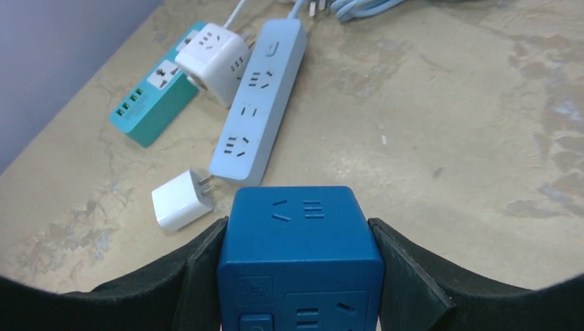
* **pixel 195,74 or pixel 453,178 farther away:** pixel 195,74
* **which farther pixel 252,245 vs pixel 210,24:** pixel 210,24
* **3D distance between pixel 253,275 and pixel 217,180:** 22.4 centimeters
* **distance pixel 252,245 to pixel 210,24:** 29.5 centimeters
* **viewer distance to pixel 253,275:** 11.0 centimeters
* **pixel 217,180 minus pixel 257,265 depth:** 21.5 centimeters
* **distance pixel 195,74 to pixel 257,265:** 25.8 centimeters
